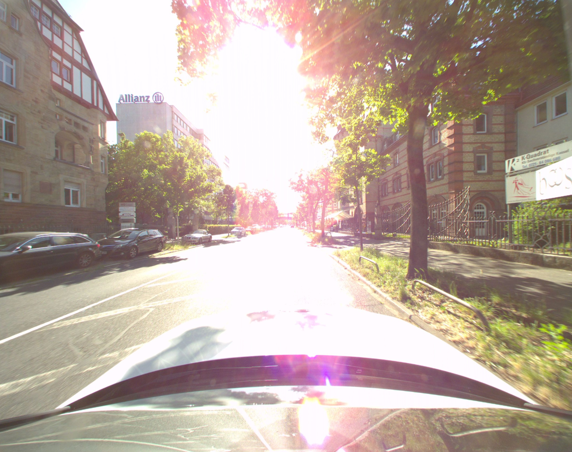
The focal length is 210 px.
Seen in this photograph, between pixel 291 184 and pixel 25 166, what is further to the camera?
pixel 291 184

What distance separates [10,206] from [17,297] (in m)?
13.6

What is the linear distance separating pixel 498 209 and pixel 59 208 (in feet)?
109

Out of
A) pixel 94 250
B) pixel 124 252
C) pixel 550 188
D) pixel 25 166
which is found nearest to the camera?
pixel 550 188

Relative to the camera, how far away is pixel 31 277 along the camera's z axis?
23.0 ft

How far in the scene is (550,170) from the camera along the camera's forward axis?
6497 millimetres

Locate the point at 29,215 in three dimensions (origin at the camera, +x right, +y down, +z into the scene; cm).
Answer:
(-1691, -61, 1387)

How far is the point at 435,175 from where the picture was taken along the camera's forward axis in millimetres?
19034

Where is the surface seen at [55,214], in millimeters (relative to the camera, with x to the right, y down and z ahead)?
(-16910, -757, 15436)

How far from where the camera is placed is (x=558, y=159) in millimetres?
6721

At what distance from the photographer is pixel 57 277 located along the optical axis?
7.05 meters

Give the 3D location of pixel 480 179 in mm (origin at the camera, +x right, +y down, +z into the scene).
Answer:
(14849, -3471, 16710)

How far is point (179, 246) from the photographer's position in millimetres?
16532

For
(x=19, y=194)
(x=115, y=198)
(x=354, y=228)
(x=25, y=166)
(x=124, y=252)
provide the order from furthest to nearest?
(x=115, y=198) → (x=354, y=228) → (x=19, y=194) → (x=25, y=166) → (x=124, y=252)

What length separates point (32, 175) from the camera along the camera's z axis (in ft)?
46.1

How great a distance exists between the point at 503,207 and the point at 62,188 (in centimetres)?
3363

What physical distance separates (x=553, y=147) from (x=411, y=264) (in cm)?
678

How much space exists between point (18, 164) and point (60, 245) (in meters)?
11.1

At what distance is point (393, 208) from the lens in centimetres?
2710

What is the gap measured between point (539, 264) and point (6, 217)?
24.9m

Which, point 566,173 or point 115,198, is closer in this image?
point 566,173

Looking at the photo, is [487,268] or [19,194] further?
[19,194]

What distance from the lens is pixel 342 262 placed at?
8.25 meters
